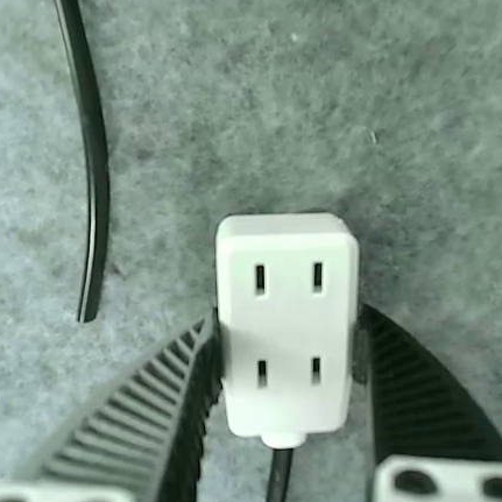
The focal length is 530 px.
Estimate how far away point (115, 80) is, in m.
0.108
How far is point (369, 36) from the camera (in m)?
0.106
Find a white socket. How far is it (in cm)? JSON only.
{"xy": [288, 264], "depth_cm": 10.1}
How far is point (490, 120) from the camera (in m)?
0.112
